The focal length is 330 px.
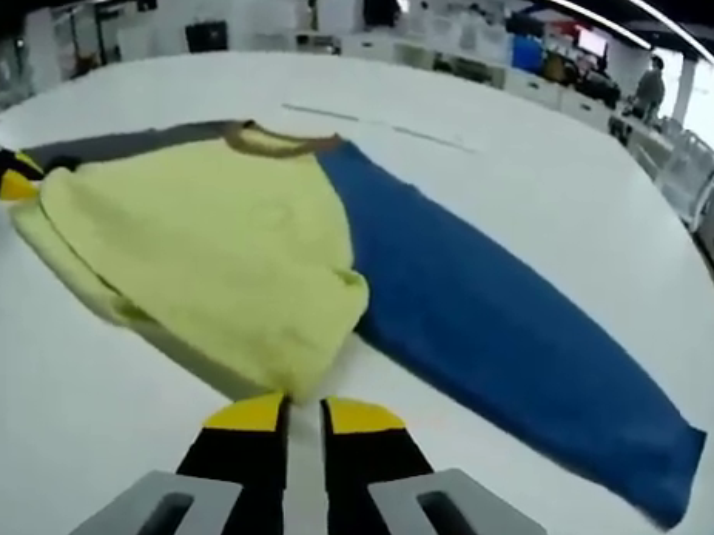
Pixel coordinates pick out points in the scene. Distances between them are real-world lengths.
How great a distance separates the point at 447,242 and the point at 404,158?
145 mm

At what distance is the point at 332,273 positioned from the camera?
17.3 centimetres

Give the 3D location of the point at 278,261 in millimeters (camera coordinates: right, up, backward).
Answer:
(-43, 3, -176)

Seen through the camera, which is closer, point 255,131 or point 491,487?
point 491,487

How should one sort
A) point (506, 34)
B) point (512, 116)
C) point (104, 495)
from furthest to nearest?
1. point (506, 34)
2. point (512, 116)
3. point (104, 495)

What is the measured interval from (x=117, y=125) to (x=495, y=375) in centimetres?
57.4

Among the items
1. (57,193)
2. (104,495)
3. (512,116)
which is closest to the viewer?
(104,495)

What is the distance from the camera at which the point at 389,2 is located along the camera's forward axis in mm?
3129

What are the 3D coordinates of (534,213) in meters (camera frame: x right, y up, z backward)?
(0.176, 0.050, -0.284)

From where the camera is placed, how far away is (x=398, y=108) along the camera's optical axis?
475mm

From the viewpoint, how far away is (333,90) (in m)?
0.530

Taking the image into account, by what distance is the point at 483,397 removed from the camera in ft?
0.473

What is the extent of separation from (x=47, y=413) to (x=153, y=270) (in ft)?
0.357

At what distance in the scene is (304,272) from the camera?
0.169 m

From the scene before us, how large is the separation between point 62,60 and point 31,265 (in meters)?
6.499

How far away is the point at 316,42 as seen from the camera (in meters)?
2.771

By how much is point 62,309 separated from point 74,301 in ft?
0.035

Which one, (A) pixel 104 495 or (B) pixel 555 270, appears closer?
(A) pixel 104 495

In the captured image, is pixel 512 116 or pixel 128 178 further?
pixel 512 116

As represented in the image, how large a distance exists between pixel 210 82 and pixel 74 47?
6.110 metres

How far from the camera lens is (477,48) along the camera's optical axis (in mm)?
1778

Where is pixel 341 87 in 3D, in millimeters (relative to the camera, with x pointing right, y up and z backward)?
(-19, 344, -560)

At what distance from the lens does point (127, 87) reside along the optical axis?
2.026 ft
